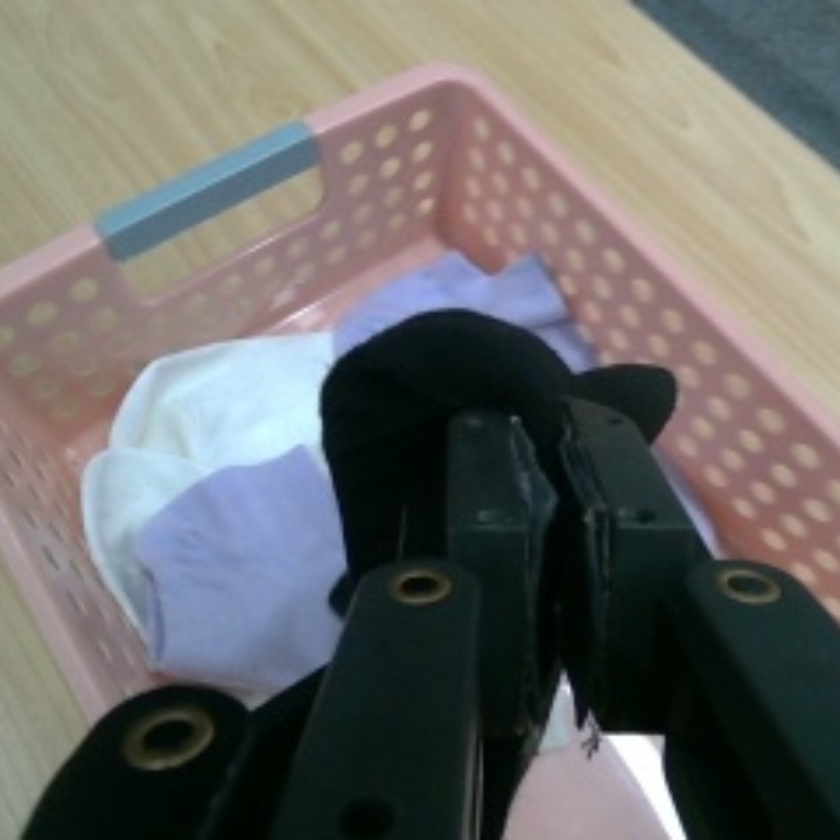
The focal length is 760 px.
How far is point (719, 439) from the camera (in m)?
0.27
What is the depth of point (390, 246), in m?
0.34
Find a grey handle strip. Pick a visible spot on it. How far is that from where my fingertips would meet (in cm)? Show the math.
Where the fingertips would meet: pixel (527, 463), depth ≈ 11.2 cm
Grey handle strip: pixel (208, 190), depth ≈ 25.6 cm
Forward = object depth - fingertip depth = 25.6 - 11.2 = 14.4 cm
Right of the fingertips ≈ -9.6 cm
Down from the fingertips ≈ -8.4 cm
Straight-line distance = √(forward² + right² + down²) = √(14.4² + (-9.6)² + (-8.4)²) = 19.2 cm
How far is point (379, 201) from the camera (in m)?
0.31
